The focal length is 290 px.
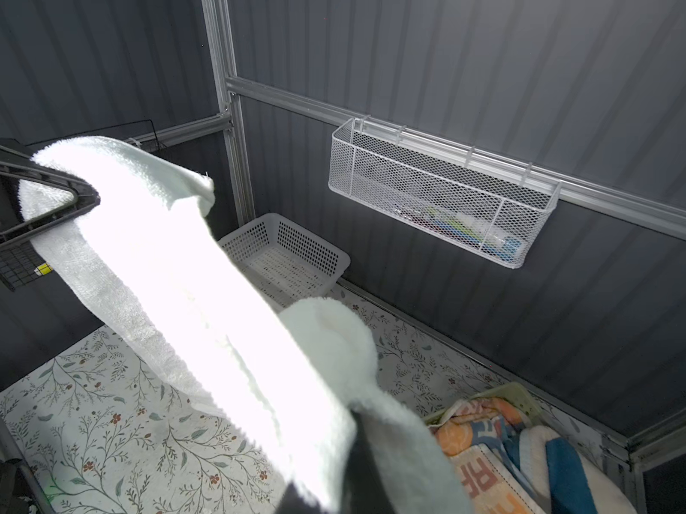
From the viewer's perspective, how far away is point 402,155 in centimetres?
59.7

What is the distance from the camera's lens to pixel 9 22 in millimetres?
454

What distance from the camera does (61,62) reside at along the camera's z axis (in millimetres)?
520

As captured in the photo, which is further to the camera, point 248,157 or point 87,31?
point 248,157

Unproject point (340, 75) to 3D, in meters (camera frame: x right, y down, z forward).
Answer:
(-0.006, -0.368, 0.614)

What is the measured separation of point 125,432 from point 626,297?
3.197 ft

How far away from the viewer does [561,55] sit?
0.414 meters

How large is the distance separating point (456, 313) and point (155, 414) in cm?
72.6

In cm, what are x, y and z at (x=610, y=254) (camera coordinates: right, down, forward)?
(46.0, -0.5, 50.7)

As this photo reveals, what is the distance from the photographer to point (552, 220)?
529 millimetres

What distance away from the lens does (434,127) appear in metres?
0.561

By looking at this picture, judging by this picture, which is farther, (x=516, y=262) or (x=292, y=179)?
(x=292, y=179)

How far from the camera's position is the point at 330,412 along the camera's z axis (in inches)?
2.80

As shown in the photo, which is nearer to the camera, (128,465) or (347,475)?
(347,475)

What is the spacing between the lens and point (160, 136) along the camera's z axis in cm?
70.1

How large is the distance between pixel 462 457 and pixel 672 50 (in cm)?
62.3

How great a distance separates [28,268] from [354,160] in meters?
0.594

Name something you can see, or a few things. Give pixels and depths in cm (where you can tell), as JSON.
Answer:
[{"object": "white towel", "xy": [189, 275]}, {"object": "pale green basket", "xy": [515, 391], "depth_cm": 61.7}, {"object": "white perforated basket", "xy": [287, 254], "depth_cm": 97.6}]
